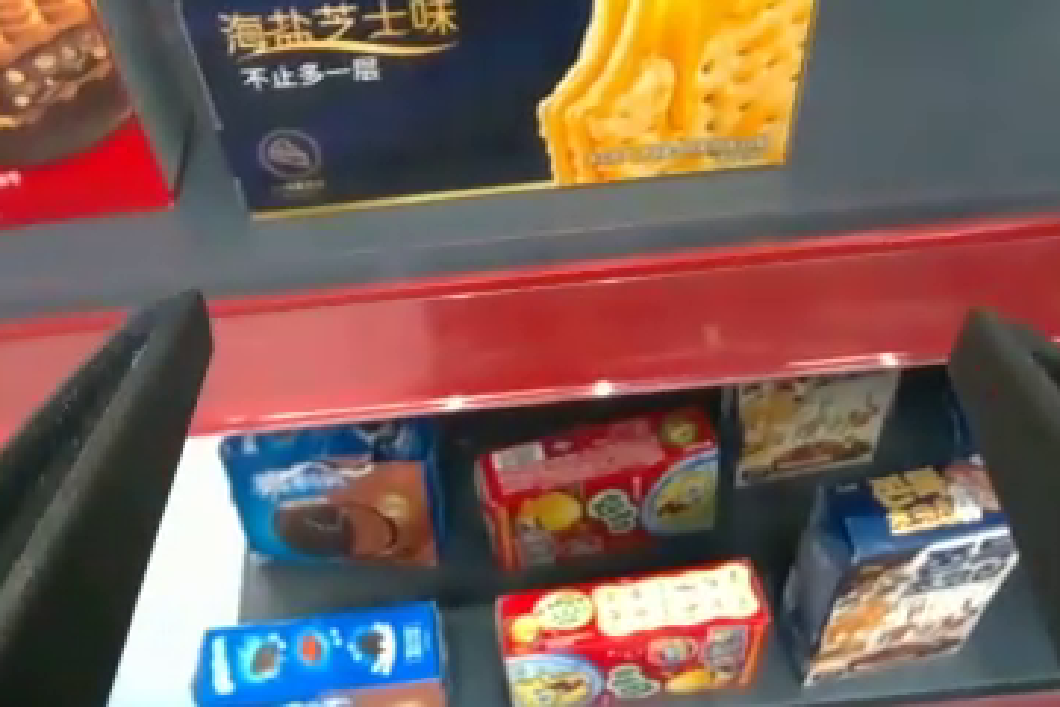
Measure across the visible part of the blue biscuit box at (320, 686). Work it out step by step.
Physical span ≈ 12.7 cm
Edges: (199, 702), (444, 671)
Span in pixels = √((444 - 199)² + (702 - 671)²) = 247 px
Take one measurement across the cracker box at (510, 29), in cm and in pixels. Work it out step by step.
Physical span ≈ 14.8 cm
Edges: (186, 29), (808, 29)
Span in pixels = 808 - 186 = 622 px
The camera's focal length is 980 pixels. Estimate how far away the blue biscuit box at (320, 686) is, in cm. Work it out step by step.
Depth = focal length · physical span / span in pixels = 980 · 12.7 / 247 = 50.4 cm
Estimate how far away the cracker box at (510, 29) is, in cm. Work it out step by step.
Depth = focal length · physical span / span in pixels = 980 · 14.8 / 622 = 23.3 cm
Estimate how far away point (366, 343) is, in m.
0.26
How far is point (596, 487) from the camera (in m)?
0.56
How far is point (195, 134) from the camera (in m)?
0.29
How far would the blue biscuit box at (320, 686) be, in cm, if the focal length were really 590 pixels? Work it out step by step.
Depth = focal length · physical span / span in pixels = 590 · 12.7 / 247 = 30.3 cm
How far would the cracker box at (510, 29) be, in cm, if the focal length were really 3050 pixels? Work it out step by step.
Depth = focal length · physical span / span in pixels = 3050 · 14.8 / 622 = 72.6 cm
